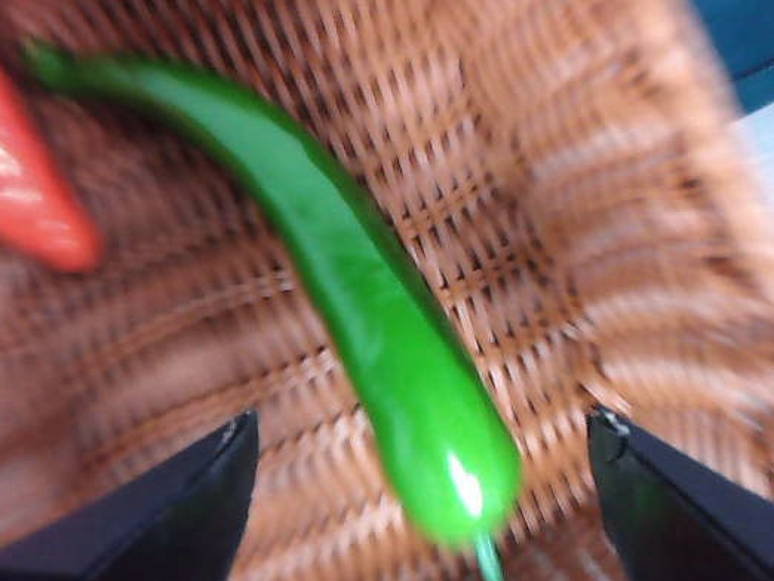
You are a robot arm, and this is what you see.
Prompt: Which one, up or down in the camera frame, makes the tool point straight at the red vegetable at (0, 162)?
Response: up

Prompt: From the fingertips, how far forward (along the gripper axis) is the red vegetable at (0, 162)?
Response: 45 mm

Prompt: In image terms, is the red vegetable at (0, 162) left of the end effector? Reply YES or NO.
Response: YES

